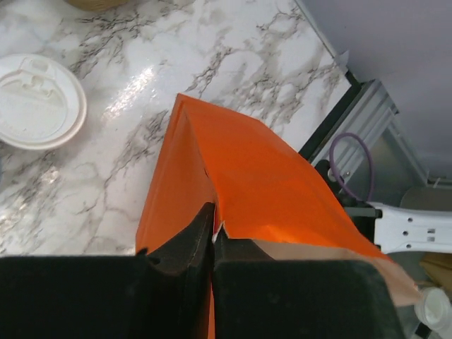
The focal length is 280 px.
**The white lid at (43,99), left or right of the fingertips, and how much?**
It's 0.165 m to the left.

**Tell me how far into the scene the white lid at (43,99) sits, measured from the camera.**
I'd say 0.254 m.

